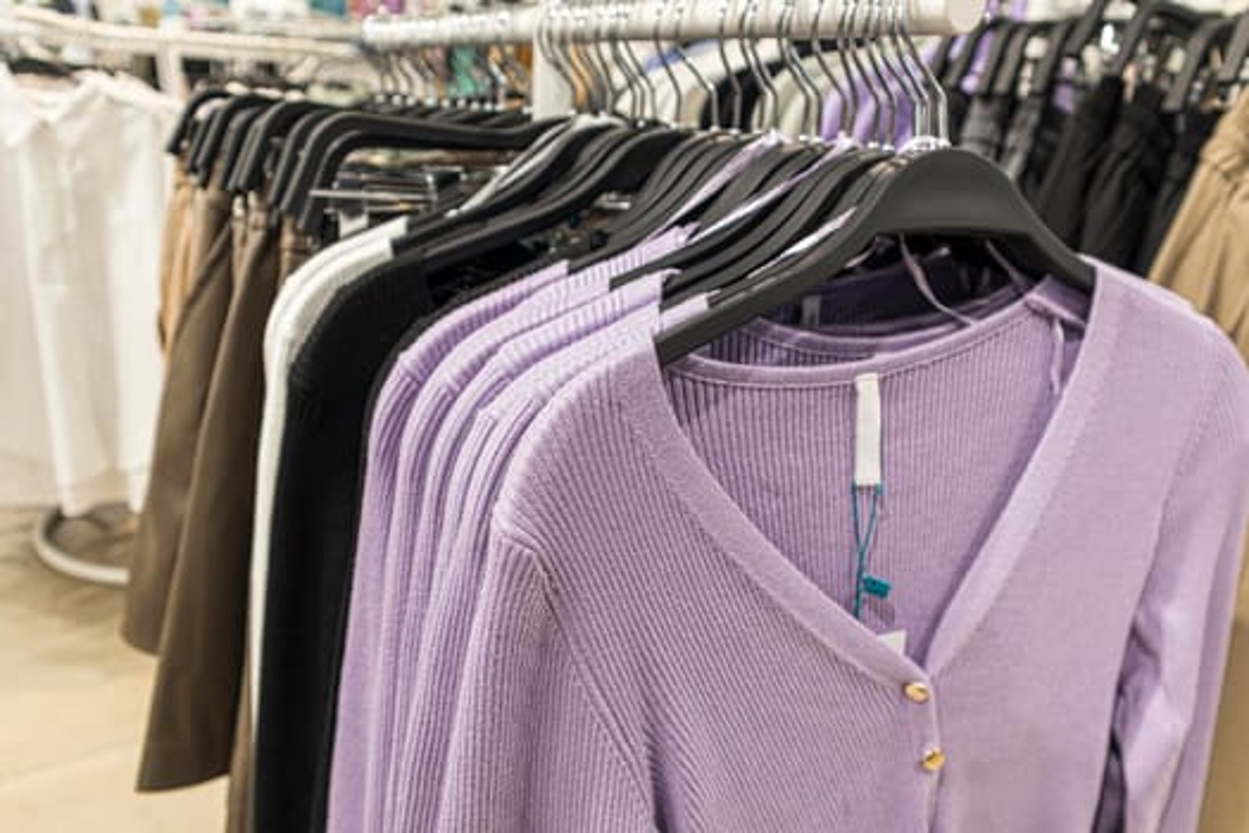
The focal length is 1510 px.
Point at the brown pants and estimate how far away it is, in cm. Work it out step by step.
Location: (217, 548)
Opposite edges: (184, 781), (260, 205)
Size in pixels = √((260 - 184)² + (781 - 205)²) = 581 px
True size ≈ 63.2 cm
Depth = focal length × true size / size in pixels = 1510 × 63.2 / 581 = 164.3 cm
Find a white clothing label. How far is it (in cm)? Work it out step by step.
Location: (867, 429)
Opposite edges: (867, 374), (867, 484)
Size in pixels = 484 - 374 = 110 px
True size ≈ 8.5 cm
Depth = focal length × true size / size in pixels = 1510 × 8.5 / 110 = 116.7 cm
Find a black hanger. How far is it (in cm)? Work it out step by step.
Location: (895, 217)
Opposite edges: (657, 341), (1024, 203)
Size in pixels = √((1024 - 657)² + (341 - 203)²) = 392 px
True size ≈ 29.1 cm
Depth = focal length × true size / size in pixels = 1510 × 29.1 / 392 = 112.1 cm
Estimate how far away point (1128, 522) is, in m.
1.261
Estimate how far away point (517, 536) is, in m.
1.009
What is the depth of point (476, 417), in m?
1.079
